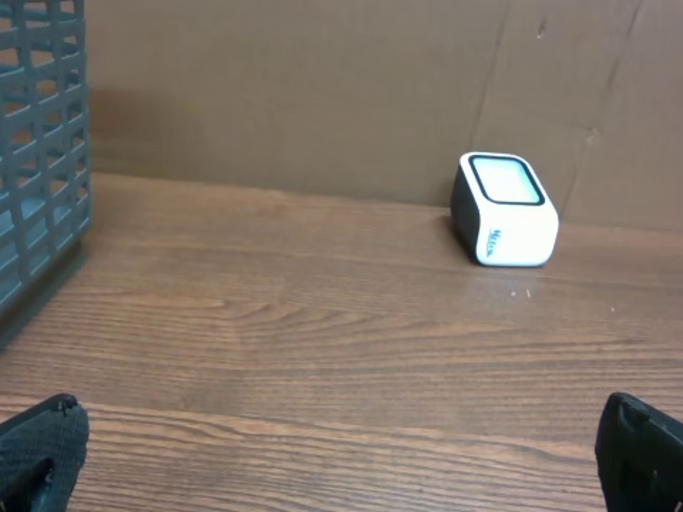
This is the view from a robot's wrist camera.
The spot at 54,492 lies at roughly 0.08 m from the camera.
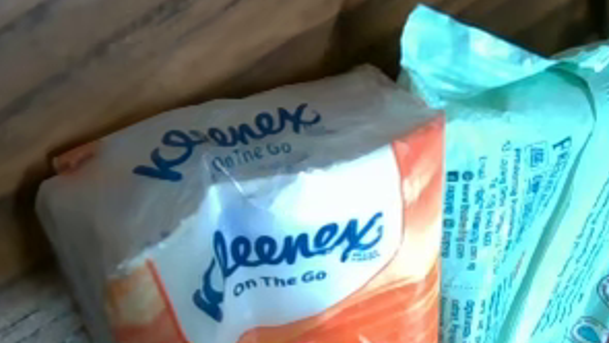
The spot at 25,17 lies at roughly 0.08 m from the camera.
